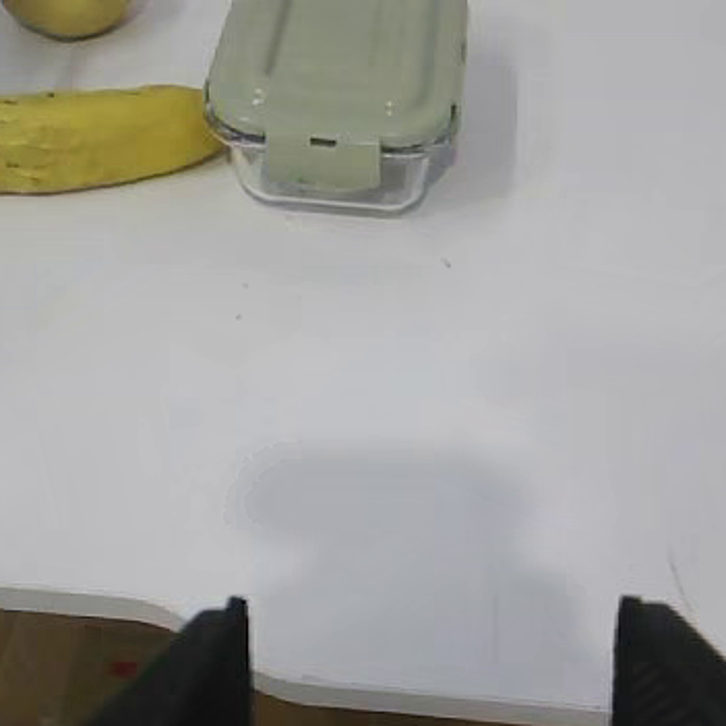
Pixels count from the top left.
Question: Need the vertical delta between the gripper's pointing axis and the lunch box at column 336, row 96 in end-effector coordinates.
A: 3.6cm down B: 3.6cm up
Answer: B

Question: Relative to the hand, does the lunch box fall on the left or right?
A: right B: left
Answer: B

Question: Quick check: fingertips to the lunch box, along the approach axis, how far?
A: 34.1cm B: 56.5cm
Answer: A

